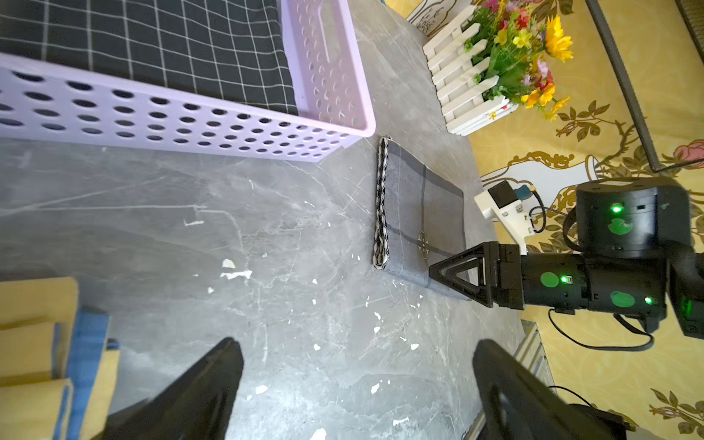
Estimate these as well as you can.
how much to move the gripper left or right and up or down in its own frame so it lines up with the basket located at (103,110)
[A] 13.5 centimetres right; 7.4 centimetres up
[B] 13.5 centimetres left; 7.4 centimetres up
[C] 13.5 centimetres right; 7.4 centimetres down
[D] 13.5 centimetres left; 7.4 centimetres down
[B] 13.5 centimetres left; 7.4 centimetres up
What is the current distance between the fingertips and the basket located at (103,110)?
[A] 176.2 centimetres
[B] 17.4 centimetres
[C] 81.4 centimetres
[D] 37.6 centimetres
[B] 17.4 centimetres
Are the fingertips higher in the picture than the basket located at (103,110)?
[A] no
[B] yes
[A] no
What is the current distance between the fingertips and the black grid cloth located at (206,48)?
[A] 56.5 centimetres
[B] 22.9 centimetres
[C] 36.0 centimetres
[B] 22.9 centimetres
